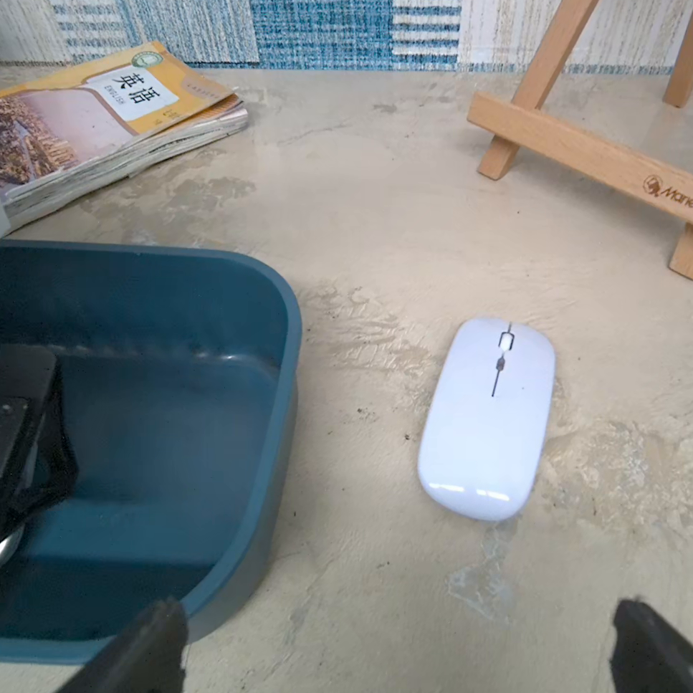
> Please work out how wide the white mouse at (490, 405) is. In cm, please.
About 6 cm, judging by the image.
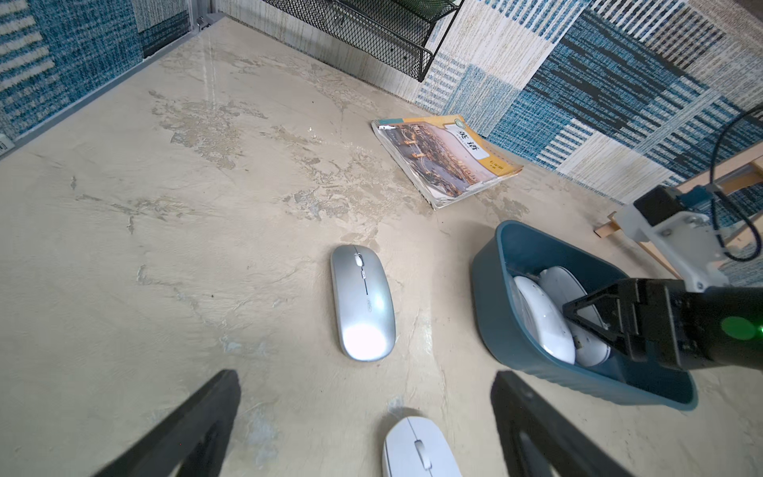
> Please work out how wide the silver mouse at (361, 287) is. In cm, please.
About 5 cm, judging by the image.
